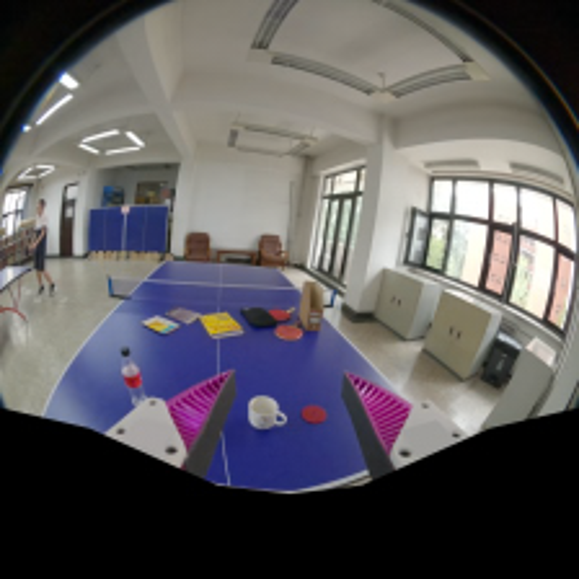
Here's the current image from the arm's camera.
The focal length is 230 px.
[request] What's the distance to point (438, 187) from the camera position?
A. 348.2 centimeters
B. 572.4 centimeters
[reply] A
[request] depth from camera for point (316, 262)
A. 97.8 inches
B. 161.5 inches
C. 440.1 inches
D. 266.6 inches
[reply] D
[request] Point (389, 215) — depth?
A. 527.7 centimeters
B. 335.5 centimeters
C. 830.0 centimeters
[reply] B
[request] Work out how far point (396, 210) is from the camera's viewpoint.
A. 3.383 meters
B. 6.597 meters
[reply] A
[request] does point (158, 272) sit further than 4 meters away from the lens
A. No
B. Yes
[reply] A
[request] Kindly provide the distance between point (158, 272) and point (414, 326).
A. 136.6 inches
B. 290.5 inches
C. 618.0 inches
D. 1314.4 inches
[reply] A
